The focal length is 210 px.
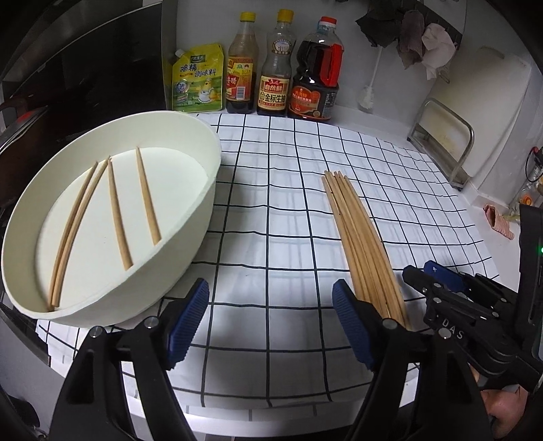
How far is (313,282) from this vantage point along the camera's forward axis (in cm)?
19.0

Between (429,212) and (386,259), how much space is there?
171mm

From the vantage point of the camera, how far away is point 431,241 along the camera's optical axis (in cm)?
24.4

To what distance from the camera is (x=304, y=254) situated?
8.20 inches

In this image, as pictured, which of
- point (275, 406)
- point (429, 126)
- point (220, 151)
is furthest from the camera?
point (429, 126)

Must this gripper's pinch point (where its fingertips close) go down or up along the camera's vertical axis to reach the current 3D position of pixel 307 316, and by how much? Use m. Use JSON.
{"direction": "down", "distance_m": 0.042}

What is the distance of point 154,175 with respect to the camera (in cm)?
22.5

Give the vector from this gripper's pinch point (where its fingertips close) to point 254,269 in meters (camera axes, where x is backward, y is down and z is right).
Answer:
(-0.061, 0.004, -0.016)

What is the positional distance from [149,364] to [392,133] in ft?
2.218

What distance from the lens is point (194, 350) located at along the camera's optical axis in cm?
13.4

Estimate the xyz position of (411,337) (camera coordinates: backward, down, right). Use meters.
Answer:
(-0.063, 0.045, 0.058)

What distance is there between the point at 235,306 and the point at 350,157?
0.319 metres

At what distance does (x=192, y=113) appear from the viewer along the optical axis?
0.416m

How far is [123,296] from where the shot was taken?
9.5 centimetres

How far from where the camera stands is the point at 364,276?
0.195 m

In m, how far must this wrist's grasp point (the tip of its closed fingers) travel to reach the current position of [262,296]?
0.051

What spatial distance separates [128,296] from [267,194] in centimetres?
19.5

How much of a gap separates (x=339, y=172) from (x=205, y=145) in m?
0.201

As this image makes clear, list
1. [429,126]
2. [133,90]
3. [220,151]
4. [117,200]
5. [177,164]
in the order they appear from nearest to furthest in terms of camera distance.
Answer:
[220,151]
[117,200]
[177,164]
[133,90]
[429,126]

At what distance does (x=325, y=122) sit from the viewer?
40.2cm

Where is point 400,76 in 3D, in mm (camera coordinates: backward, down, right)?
(-355, -399, 341)

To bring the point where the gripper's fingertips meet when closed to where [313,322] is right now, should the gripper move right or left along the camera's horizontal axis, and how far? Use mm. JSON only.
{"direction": "right", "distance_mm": 37}

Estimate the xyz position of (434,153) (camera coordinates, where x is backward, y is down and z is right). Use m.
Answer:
(-0.428, -0.212, 0.464)

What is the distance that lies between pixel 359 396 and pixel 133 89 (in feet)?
2.076

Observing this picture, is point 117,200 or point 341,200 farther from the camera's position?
point 341,200

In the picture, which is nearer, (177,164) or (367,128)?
(177,164)

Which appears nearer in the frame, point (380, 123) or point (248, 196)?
point (248, 196)
